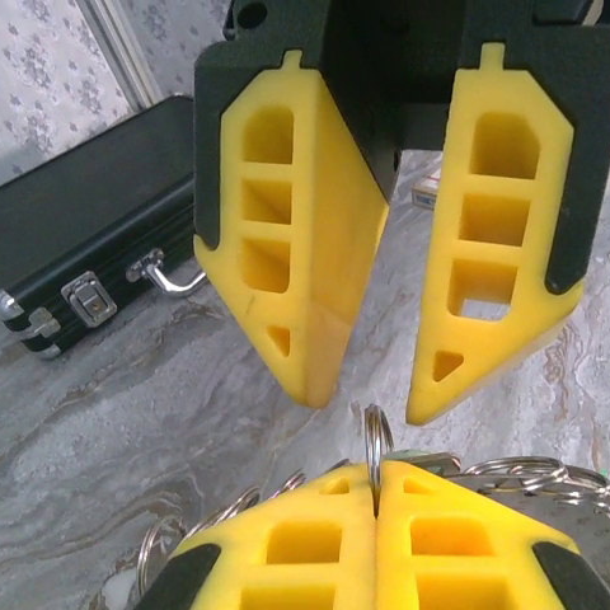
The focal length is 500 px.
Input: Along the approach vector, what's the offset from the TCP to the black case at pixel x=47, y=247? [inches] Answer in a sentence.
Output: The black case at pixel x=47, y=247 is 11.2 inches ahead.
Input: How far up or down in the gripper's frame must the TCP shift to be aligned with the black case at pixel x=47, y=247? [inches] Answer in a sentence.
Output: Go 1.9 inches down.
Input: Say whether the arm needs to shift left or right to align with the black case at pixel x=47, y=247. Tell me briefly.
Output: Left, as far as I can tell.
